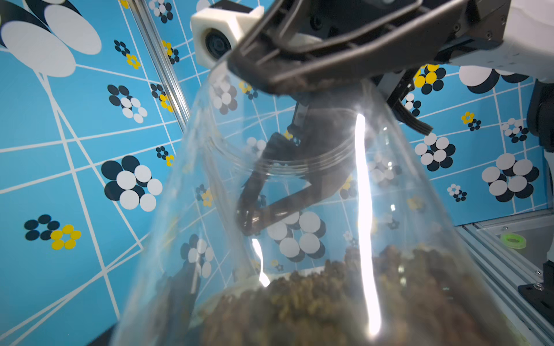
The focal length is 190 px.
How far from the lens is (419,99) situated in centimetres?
54.3

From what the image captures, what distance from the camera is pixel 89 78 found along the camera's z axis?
42.0 cm

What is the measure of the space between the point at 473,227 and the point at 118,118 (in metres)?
1.012

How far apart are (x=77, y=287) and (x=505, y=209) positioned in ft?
3.398

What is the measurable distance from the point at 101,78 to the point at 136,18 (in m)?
0.248

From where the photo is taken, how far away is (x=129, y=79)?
1.668 ft

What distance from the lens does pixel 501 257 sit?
483 mm

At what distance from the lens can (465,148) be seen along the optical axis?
558mm

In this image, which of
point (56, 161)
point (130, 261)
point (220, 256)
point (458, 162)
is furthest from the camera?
point (458, 162)

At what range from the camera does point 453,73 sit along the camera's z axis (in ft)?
1.699

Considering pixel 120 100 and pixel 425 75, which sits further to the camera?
pixel 425 75

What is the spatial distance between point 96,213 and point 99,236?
0.134 ft

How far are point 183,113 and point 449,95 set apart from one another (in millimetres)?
797

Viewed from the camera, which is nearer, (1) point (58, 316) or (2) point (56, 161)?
(1) point (58, 316)

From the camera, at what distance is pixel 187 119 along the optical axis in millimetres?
644

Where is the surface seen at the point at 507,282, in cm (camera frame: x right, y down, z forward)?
(49.9, 25.5, 43.6)

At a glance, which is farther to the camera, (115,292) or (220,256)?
(115,292)

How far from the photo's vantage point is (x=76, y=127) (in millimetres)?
377

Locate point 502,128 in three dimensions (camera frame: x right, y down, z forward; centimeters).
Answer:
(59.2, -8.6, 52.8)

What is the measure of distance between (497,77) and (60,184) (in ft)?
3.263

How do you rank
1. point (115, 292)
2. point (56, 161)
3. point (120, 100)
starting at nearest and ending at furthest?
1. point (56, 161)
2. point (115, 292)
3. point (120, 100)

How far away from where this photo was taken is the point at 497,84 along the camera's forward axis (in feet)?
1.674

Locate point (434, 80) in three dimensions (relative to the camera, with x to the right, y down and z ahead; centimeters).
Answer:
(40.1, -21.0, 52.5)
